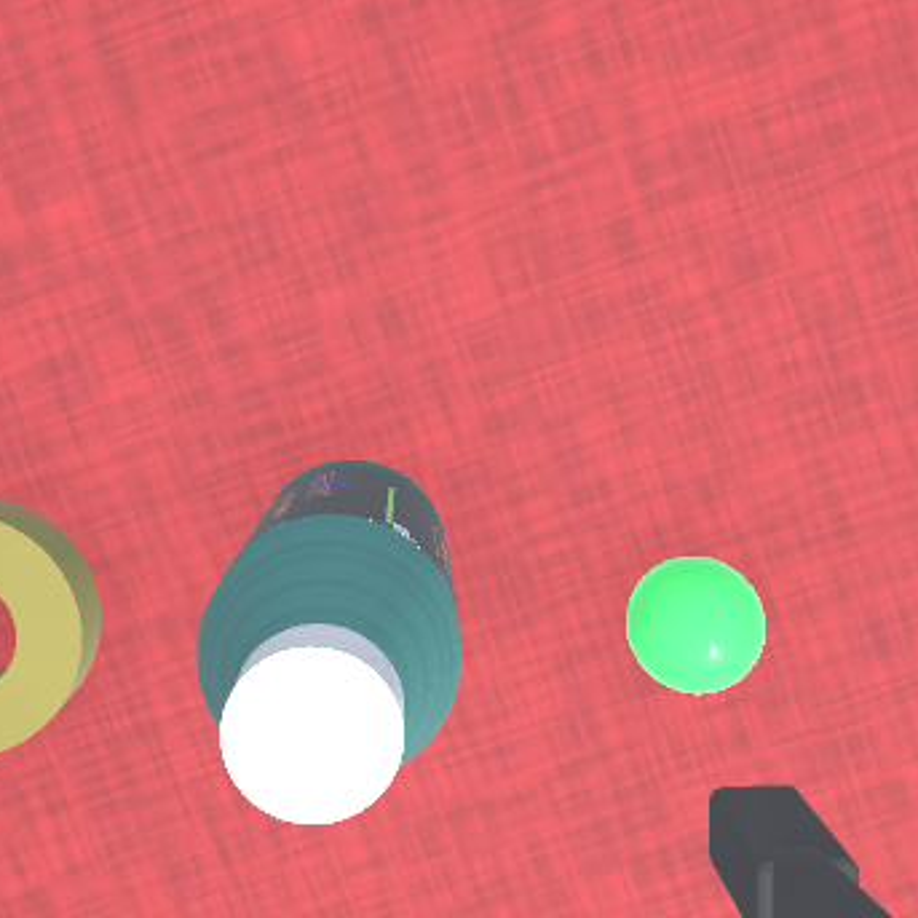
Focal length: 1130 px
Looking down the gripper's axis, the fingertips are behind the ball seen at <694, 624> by 15.4cm.
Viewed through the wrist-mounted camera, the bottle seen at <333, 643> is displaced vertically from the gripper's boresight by 0.3cm up.
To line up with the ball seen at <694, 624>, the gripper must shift right.
